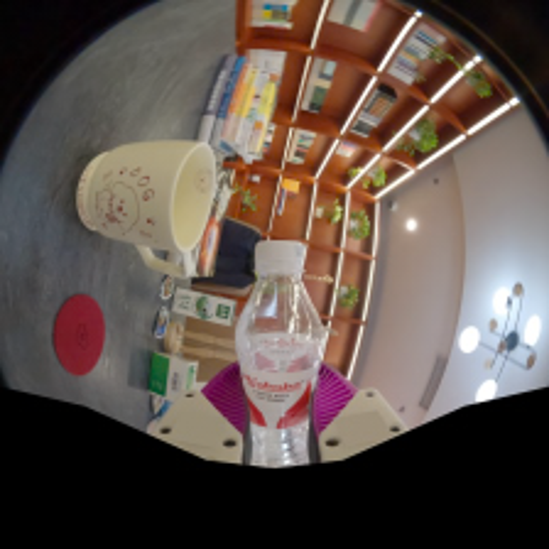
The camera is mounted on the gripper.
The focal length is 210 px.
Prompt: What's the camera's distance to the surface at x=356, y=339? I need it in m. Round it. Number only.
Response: 2.36

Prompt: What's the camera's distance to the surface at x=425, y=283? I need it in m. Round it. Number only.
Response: 1.60

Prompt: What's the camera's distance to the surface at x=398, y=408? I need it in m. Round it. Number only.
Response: 1.46

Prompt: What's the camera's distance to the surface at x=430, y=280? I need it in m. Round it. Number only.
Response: 1.54

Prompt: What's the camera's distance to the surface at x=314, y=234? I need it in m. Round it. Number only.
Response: 2.41

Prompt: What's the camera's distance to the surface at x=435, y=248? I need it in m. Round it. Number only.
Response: 1.51

